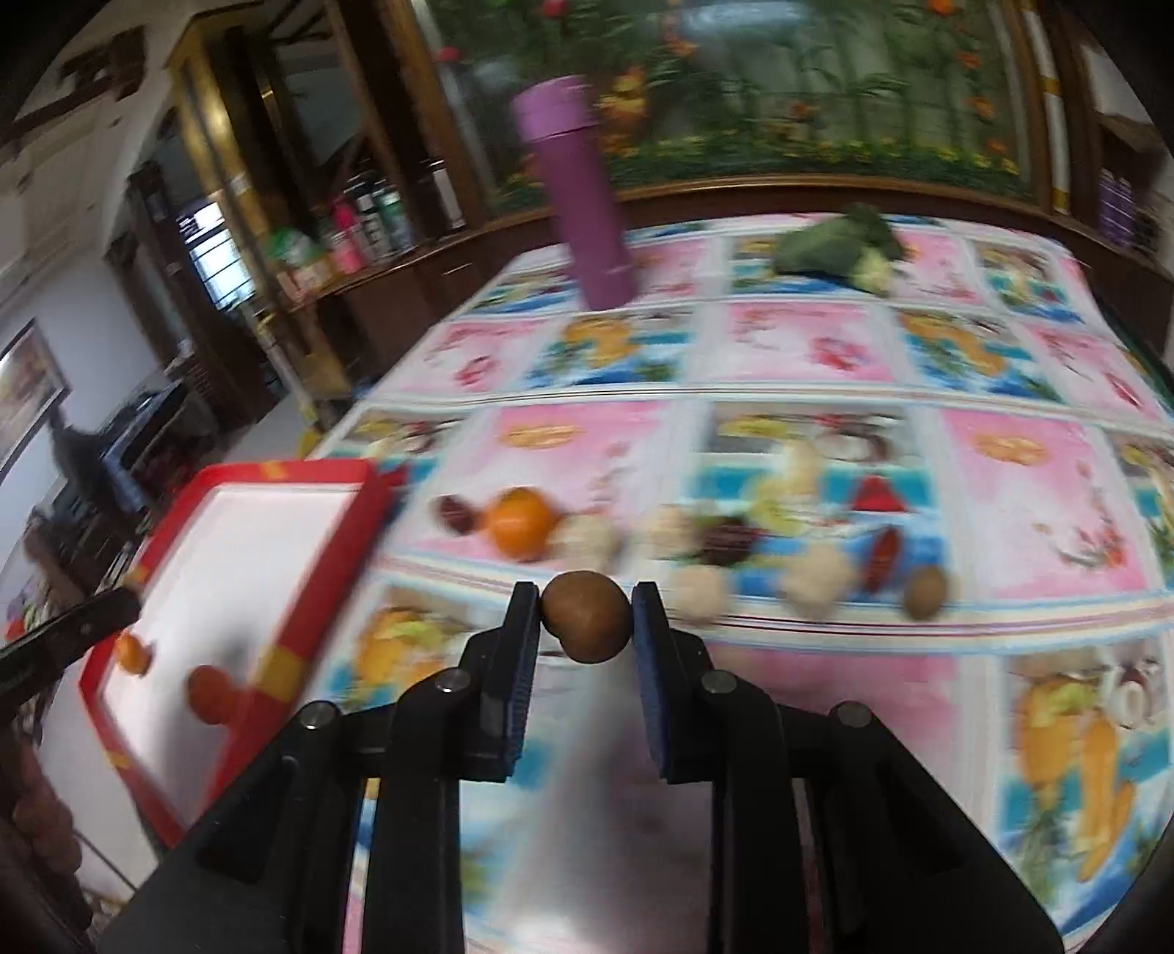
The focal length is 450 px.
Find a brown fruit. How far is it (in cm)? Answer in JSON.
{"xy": [585, 607], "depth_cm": 11.2}
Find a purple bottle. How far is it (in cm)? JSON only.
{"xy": [552, 114], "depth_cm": 27.6}
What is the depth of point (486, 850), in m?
0.117
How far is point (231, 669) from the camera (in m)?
0.190
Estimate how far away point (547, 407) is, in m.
0.305
